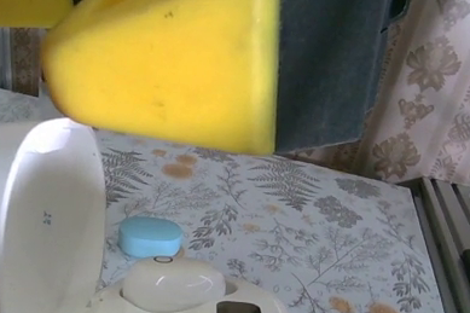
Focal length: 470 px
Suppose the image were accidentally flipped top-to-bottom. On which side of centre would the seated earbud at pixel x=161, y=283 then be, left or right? left
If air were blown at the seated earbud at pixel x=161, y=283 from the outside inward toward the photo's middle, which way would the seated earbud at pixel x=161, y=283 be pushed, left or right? right
